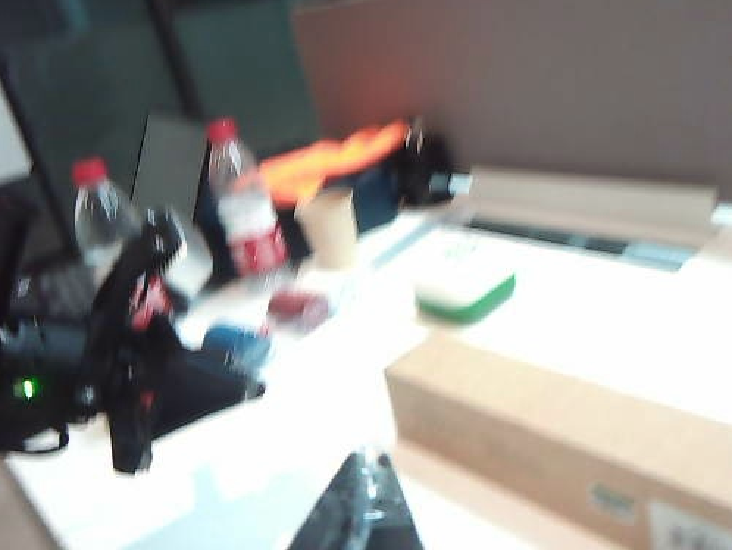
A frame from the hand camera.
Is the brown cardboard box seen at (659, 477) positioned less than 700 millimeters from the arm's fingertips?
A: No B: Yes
B

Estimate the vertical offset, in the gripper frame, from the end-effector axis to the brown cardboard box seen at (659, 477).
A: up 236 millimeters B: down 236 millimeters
B

